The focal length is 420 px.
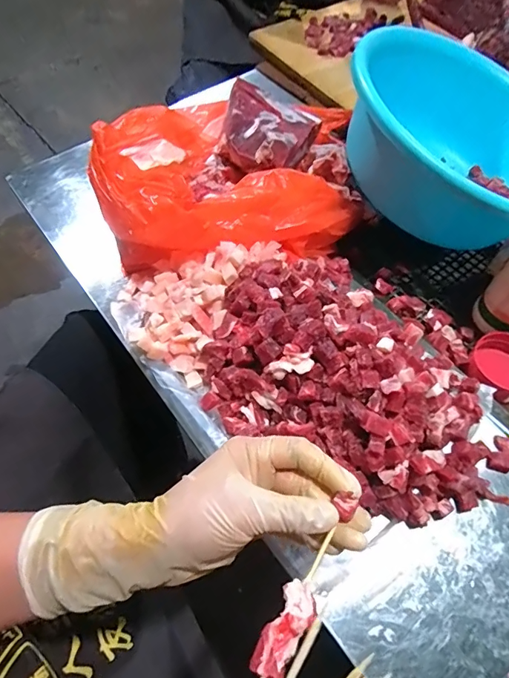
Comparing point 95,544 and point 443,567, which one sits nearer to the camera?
point 95,544

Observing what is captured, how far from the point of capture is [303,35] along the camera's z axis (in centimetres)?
70.2

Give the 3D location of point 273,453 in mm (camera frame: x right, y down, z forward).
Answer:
(12, 71, 261)

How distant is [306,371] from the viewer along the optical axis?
13.45 inches

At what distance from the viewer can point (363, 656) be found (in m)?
0.30

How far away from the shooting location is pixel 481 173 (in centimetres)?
57.3

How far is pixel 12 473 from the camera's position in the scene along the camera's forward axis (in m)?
0.42

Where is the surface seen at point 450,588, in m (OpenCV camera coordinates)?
(0.150, 0.191, 0.321)

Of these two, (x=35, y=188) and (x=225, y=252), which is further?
(x=35, y=188)

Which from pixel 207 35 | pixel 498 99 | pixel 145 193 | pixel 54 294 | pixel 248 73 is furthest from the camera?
pixel 54 294

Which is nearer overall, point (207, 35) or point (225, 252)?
point (225, 252)

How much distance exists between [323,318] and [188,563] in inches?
8.32

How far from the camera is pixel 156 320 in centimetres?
40.5

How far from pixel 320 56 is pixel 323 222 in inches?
15.90

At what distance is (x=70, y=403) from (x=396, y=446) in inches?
13.57

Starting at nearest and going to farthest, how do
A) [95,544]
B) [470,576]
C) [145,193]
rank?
[95,544] → [470,576] → [145,193]

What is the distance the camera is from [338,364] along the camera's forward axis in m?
0.34

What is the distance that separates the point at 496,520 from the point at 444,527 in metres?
0.04

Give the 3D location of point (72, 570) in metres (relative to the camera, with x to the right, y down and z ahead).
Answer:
(-0.105, 0.134, 0.243)

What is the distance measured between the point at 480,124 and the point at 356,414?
44.2 centimetres

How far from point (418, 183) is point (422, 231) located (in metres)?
0.06

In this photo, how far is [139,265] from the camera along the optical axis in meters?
0.47

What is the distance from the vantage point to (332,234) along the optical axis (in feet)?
1.54
